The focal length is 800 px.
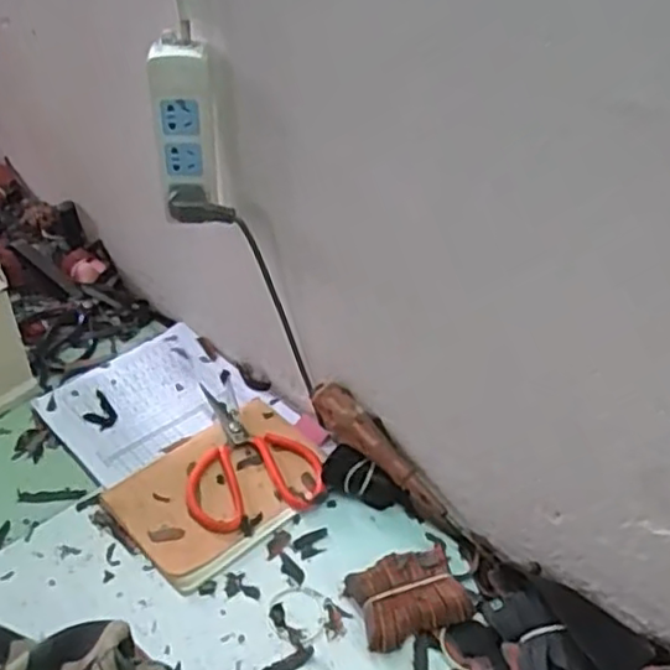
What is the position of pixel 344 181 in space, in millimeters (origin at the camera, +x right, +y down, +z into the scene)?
(7, -138, 720)

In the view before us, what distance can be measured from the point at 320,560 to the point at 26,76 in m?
0.768

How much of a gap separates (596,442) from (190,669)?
360 millimetres

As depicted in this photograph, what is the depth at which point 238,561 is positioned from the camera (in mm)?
716

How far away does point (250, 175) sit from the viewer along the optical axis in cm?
72.3

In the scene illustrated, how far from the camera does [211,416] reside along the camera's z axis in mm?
850

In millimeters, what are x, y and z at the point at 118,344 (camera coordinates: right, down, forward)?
(-269, 12, 962)

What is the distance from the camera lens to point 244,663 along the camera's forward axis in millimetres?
643

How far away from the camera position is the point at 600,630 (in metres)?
0.645

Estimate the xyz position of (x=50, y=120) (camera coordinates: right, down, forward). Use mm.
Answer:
(-429, -323, 1155)

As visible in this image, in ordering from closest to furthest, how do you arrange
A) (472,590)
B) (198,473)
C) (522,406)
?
1. (522,406)
2. (472,590)
3. (198,473)

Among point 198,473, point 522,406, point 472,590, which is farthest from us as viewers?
point 198,473

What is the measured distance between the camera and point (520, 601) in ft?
2.164

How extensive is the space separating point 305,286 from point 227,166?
5.52 inches

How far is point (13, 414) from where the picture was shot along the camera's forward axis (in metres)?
0.861

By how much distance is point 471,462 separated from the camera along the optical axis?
693 mm

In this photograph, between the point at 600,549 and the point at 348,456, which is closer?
the point at 600,549

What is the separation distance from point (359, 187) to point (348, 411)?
0.680 ft

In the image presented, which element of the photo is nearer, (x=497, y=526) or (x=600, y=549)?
(x=600, y=549)

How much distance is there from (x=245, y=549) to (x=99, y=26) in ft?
2.235

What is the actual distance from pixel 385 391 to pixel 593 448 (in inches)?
8.35

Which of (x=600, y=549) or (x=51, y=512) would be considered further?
(x=51, y=512)

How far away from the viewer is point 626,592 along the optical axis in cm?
63.5
